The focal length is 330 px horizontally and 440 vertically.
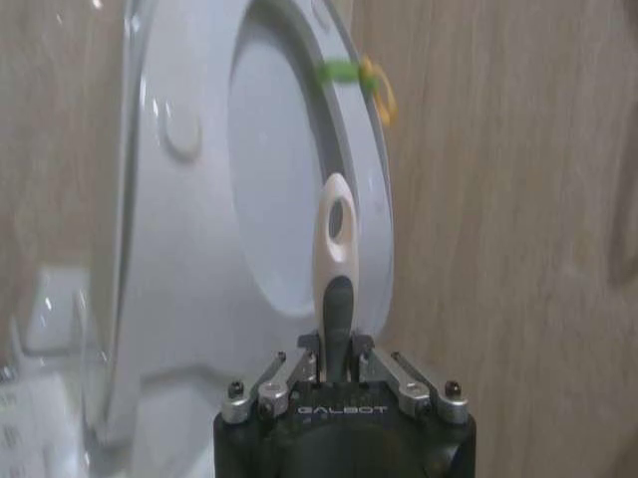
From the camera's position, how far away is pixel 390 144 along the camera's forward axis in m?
0.847

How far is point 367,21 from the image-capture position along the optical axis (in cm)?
90.6

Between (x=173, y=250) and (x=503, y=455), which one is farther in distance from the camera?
(x=503, y=455)

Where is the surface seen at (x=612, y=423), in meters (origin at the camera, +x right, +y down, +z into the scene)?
(0.503, 0.232, 0.552)

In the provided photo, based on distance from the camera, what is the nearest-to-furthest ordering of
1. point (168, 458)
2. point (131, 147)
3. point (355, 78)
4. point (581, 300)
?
point (131, 147), point (168, 458), point (355, 78), point (581, 300)

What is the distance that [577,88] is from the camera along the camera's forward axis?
1.959 feet

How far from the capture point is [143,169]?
0.233 metres

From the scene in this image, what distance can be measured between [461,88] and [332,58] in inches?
16.73

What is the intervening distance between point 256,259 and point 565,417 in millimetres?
613

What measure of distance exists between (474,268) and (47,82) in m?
0.789

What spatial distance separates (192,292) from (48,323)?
209mm

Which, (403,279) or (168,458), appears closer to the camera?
(168,458)

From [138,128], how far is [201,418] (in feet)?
0.661

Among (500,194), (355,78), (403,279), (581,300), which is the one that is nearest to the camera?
(355,78)

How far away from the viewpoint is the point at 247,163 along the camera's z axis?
1.255 feet

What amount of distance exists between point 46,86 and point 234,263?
1.280ft

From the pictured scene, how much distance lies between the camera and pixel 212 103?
0.934 feet

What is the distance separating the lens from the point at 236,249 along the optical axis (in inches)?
11.50

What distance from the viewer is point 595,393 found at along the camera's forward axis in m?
0.566

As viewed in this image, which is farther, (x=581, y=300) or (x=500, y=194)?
(x=500, y=194)

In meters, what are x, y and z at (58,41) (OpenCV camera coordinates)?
(-0.373, -0.216, 0.457)

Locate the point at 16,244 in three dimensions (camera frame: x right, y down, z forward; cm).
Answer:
(-41.7, 0.0, 44.1)

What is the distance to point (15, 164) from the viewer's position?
0.435 meters
